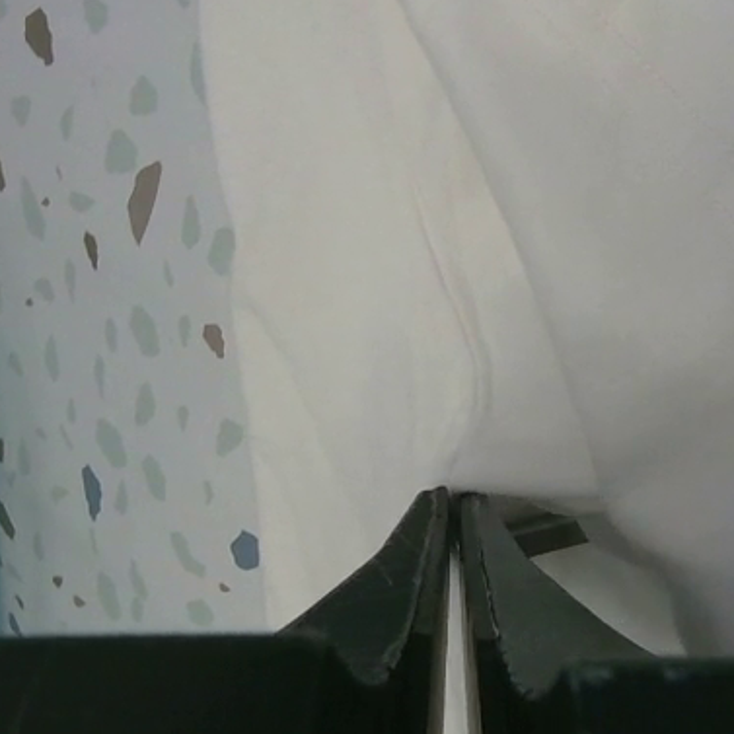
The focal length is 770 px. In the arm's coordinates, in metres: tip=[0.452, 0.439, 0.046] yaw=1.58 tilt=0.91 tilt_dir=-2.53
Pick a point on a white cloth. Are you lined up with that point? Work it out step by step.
White cloth: at (668, 238)
Going straight down, the gripper lands at: (497, 492)
Offset right in the image ≈ 0.036 m
Offset up in the image ≈ 0.050 m
Image right, in the arm's axes = (cos(yaw), sin(yaw)) = (cos(1.58), sin(1.58)) = (-0.009, 1.000)
Image up, in the arm's axes = (-sin(yaw), cos(yaw)) = (-1.000, -0.009)
Move = offset right × image right + offset up × image up = 0.036 × (-0.009, 1.000) + 0.050 × (-1.000, -0.009) = (-0.050, 0.036) m
Goal = tip + move = (0.452, 0.439) + (-0.050, 0.036) = (0.402, 0.475) m
Length of the move = √((-0.050)² + 0.036²) = 0.062 m
Lined up (within 0.02 m)? 0.062 ≥ 0.02, so no
